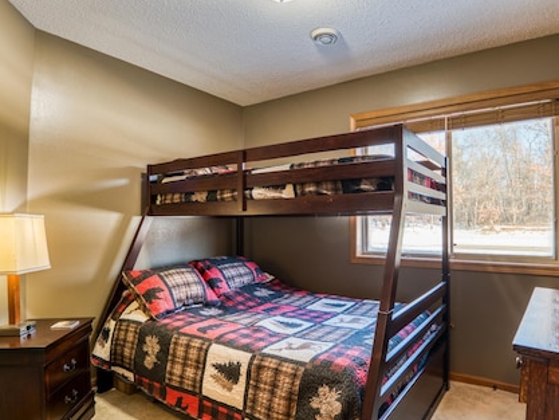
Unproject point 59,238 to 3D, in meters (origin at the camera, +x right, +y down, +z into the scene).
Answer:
(-1.48, 0.20, 2.42)

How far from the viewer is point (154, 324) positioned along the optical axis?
7.41 feet

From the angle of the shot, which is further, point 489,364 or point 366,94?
point 366,94

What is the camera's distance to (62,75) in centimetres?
250

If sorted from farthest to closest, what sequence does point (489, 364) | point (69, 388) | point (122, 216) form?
point (122, 216), point (489, 364), point (69, 388)

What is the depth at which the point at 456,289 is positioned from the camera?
250cm

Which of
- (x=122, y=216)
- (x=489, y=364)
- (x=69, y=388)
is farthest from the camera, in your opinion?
(x=122, y=216)

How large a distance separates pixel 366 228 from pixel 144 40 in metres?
2.28

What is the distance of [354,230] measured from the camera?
9.87 ft

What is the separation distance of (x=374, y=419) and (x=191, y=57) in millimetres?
2689

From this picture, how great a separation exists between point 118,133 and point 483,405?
3.29m

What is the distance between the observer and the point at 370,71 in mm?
2897

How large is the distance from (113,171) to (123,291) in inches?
36.8

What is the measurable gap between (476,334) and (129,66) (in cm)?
342

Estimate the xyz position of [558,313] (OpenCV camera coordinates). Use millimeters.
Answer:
(881, 325, 1007)

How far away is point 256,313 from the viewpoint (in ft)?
8.11

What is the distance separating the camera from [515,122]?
7.78ft

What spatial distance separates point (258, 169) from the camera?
6.97 ft

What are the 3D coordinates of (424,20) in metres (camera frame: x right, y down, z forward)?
(0.93, -1.20, 2.14)

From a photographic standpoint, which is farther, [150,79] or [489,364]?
[150,79]

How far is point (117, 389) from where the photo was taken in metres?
2.51

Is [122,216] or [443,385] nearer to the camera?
[443,385]

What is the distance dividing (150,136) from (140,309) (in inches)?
57.2
